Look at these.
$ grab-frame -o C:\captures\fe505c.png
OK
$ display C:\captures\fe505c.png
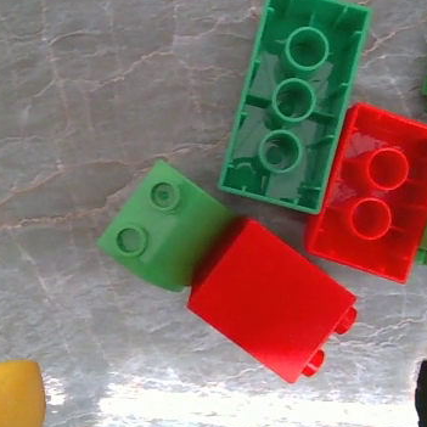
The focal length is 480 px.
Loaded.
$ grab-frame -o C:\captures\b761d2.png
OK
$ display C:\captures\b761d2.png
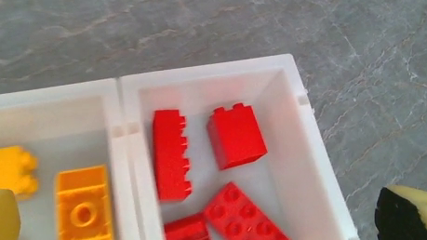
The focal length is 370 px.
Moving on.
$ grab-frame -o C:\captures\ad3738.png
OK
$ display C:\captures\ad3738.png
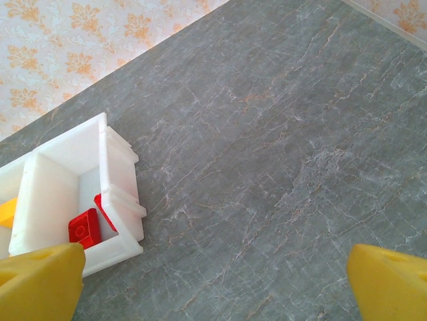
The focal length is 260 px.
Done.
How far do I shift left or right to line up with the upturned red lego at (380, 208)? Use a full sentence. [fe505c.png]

Centering the tool tip on the upturned red lego at (380, 208) calls for a sideways translation of 1.9 in to the right.

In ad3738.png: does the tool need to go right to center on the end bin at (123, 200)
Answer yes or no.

no

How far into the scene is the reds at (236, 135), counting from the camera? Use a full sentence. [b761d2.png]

The range from the camera to the reds at (236, 135) is 10.6 in.

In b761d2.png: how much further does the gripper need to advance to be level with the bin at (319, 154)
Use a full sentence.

Moving straight along its axis, the tool tip reaches the level of the bin at (319, 154) after 4.5 in.

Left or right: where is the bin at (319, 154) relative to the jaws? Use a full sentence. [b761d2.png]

To reach the bin at (319, 154), the hand has to go right.

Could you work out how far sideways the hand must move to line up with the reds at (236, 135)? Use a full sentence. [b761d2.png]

To be in line with the reds at (236, 135), the fingertips should slide 1.2 in to the right.

